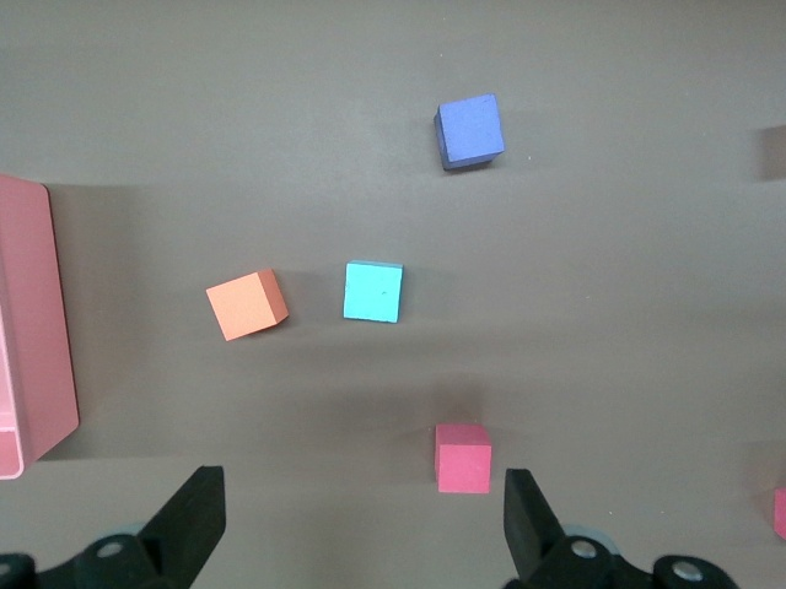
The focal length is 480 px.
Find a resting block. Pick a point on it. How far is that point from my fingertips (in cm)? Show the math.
Where the fingertips would meet: at (366, 479), depth ≈ 16.4 cm
Resting block: at (462, 457), depth ≈ 53.7 cm
Forward = object depth - fingertip depth = 53.7 - 16.4 = 37.3 cm
Right of the fingertips ≈ 8.4 cm
Down from the fingertips ≈ 11.6 cm
Total distance = sqrt(forward^2 + right^2 + down^2) = sqrt(37.3^2 + 8.4^2 + 11.6^2) = 40.0 cm
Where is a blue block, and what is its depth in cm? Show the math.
Pixel: (372, 293)
Edge pixels: (370, 319), (375, 263)
Apparent size = sqrt((375 - 370)^2 + (319 - 263)^2) = 56 px
Physical size ≈ 6.1 cm
Depth = focal length * physical size / apparent size = 480 * 6.1 / 56 = 52.3 cm
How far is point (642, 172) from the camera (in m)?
0.548
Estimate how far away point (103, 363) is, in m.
0.582
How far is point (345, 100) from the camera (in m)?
0.536
